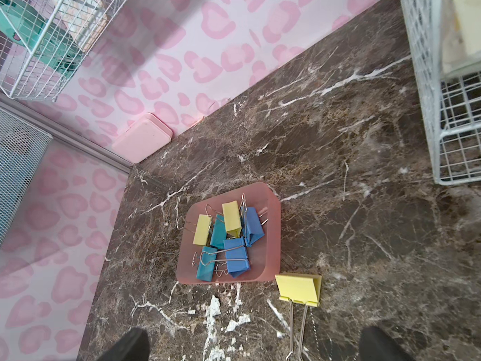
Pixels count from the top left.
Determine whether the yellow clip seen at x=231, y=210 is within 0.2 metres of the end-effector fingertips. no
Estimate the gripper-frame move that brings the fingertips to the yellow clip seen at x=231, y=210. 0.033 metres to the left, 0.081 metres down, 0.270 metres forward
